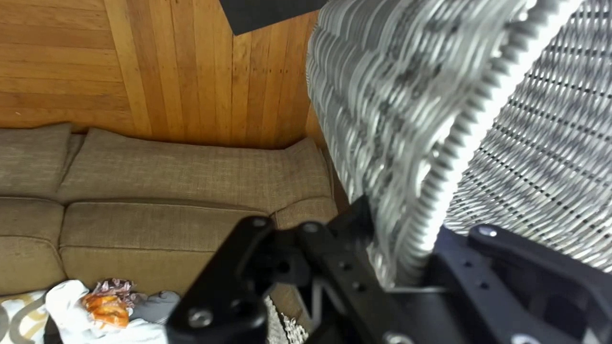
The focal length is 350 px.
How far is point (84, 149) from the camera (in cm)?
108.1
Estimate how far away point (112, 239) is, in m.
0.882
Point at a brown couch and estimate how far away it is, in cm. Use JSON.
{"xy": [124, 207], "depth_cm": 94.0}
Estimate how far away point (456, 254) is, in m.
0.102
